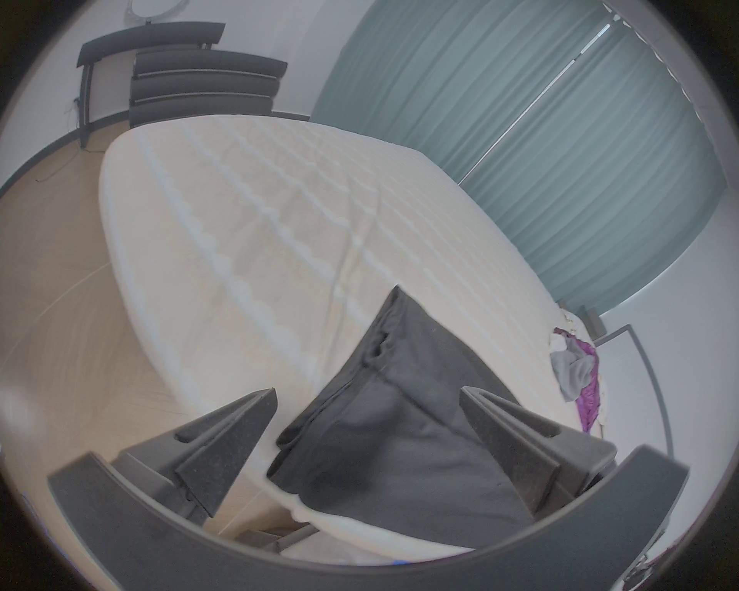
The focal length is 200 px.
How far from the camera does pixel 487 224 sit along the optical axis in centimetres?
92.1

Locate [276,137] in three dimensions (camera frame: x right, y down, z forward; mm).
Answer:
(-186, -315, 315)

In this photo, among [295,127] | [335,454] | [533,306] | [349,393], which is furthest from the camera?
[533,306]

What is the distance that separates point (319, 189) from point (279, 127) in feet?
0.874

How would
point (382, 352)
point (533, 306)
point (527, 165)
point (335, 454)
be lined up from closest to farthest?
1. point (335, 454)
2. point (382, 352)
3. point (533, 306)
4. point (527, 165)

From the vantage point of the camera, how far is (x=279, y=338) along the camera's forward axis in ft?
0.480

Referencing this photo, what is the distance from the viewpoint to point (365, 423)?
0.140 m

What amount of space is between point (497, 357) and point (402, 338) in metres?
0.218

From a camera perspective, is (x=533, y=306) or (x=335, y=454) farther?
(x=533, y=306)

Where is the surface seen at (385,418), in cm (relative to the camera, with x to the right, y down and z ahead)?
(1.4, 10.3, 15.0)

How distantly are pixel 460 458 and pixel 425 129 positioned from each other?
1.945 m

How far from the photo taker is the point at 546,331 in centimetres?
57.6

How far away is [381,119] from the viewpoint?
1.446 metres

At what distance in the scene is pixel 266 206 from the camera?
8.07 inches

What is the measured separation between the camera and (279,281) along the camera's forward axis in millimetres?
171

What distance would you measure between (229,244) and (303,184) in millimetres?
162

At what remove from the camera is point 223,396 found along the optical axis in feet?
0.351

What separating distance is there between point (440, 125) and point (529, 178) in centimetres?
79.5

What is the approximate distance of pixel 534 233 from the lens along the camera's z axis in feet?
4.113

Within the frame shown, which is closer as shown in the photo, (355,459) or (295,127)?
(355,459)

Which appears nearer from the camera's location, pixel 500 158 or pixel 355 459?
pixel 355 459

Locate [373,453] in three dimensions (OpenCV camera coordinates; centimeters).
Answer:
(0.3, 12.1, 12.9)

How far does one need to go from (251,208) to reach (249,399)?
0.199m
